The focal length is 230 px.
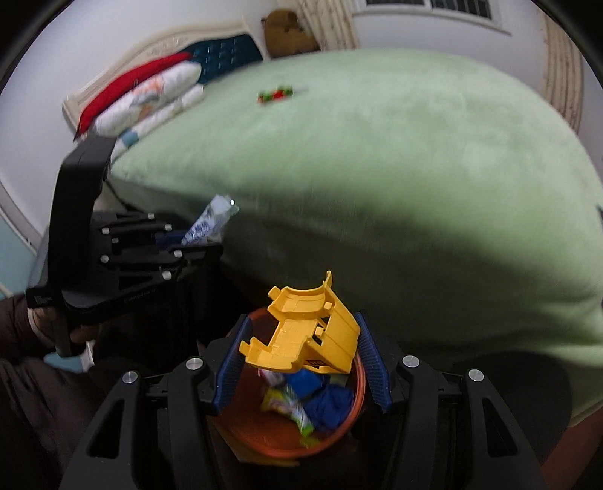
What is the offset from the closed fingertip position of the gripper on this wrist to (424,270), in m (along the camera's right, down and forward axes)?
(0.084, -0.030, 0.018)

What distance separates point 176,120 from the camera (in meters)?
0.682

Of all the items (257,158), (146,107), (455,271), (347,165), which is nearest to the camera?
(455,271)

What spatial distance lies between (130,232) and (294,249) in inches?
6.43

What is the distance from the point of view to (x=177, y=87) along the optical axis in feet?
2.522

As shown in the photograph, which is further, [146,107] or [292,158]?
[146,107]

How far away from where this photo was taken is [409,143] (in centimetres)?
15.8

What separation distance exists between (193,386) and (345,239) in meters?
0.149

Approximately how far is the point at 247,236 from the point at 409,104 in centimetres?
26.4

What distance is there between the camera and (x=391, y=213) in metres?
0.143

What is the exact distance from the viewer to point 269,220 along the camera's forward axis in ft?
0.741

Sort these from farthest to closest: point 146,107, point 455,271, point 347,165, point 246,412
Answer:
point 146,107 → point 246,412 → point 347,165 → point 455,271

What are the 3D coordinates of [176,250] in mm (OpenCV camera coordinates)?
(-107, -10, 177)

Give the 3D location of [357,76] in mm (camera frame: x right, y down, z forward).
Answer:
(122, -413, 385)

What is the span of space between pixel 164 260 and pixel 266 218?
0.108m

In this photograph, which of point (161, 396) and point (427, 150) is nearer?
point (161, 396)

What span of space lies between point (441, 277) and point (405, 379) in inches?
3.88

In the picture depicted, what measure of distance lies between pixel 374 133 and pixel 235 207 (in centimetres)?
14.3

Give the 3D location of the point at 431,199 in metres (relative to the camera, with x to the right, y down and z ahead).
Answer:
(0.082, -0.040, 0.128)

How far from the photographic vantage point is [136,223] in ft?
0.603

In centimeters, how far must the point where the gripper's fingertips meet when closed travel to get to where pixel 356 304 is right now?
12.0

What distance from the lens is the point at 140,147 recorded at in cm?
60.6

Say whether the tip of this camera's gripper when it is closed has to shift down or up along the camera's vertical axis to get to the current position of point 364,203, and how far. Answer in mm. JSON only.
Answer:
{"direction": "up", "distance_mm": 77}

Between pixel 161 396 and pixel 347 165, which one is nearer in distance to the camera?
pixel 161 396

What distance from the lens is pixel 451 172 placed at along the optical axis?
0.421 feet

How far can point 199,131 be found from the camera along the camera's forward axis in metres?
0.389

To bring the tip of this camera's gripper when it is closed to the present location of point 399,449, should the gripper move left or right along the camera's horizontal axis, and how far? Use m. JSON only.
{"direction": "right", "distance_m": 0.023}
